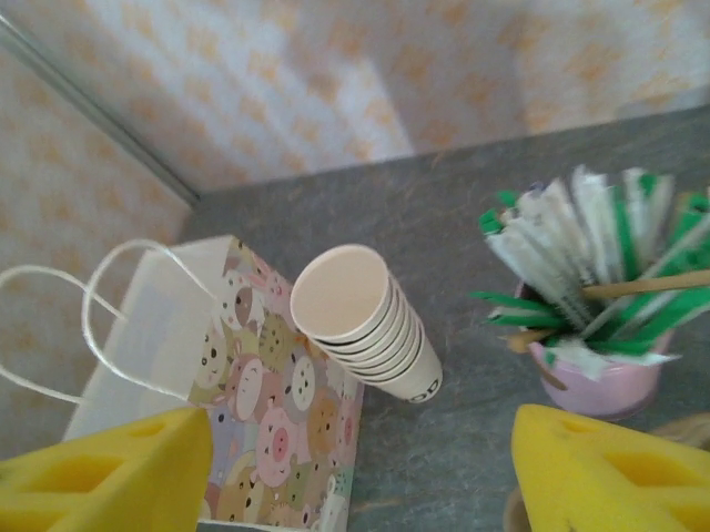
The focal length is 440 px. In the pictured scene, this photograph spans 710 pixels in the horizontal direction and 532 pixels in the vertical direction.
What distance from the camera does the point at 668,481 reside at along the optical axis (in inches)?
2.68

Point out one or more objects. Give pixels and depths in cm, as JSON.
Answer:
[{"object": "bag", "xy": [279, 410], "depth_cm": 37.6}]

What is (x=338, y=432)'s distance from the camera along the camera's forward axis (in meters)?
0.46

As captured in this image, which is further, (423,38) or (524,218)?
(423,38)

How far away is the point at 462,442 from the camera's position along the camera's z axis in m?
0.45

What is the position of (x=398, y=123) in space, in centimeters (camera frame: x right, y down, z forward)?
(6.1, -21.8, 67.9)

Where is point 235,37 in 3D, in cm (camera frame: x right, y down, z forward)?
(-17.6, -32.1, 61.2)

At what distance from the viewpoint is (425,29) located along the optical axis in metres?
0.54

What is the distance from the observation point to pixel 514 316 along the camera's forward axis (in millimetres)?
302

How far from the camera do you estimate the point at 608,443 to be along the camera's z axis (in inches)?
2.82

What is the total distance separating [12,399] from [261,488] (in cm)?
56.2

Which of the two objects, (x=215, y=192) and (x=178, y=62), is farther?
(x=215, y=192)

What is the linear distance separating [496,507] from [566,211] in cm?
29.1

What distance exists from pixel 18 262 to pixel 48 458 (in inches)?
30.88

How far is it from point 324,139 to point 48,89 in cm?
47.4

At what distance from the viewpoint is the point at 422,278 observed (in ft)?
1.93

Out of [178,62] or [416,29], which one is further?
[178,62]

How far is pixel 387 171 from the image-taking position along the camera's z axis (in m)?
0.73
